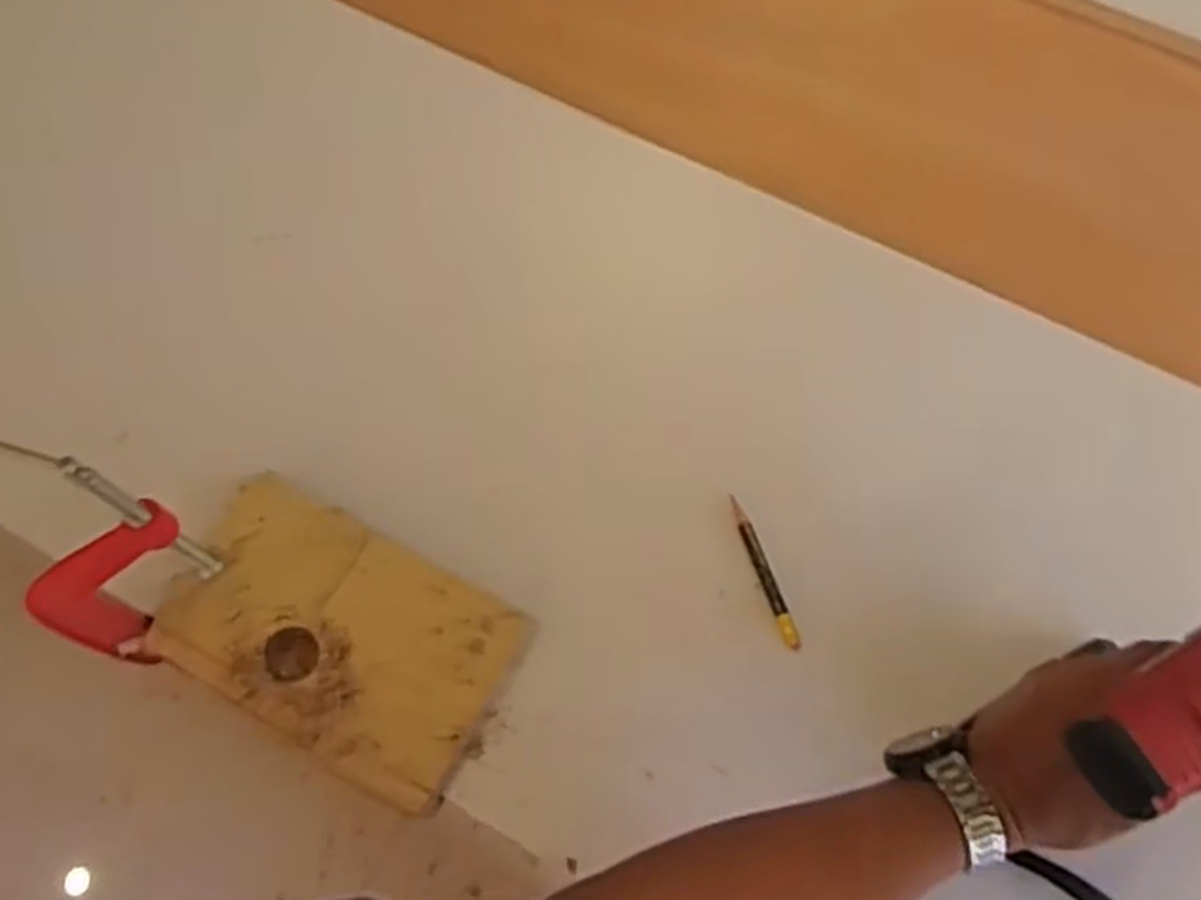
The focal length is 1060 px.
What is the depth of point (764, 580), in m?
0.676
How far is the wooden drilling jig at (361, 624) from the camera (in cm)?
66.4
